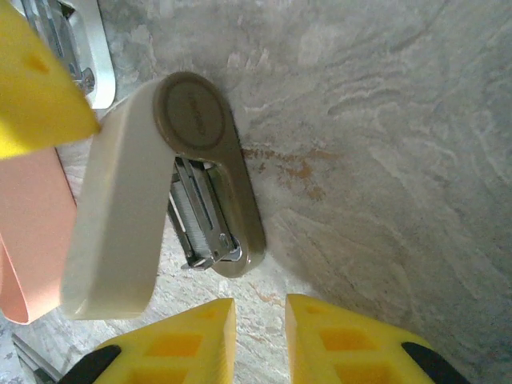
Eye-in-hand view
Robot, how far forward along the gripper's pointing direction is the cream stapler near 166,154 from your fingertips?
=> 0.8 cm
Quick one: lateral offset from the jaws to the cream stapler near 166,154?
=> 2.5 cm to the left
Which one, up or down in the camera frame, makes the tool point straight at the cream stapler near 166,154?
=> up
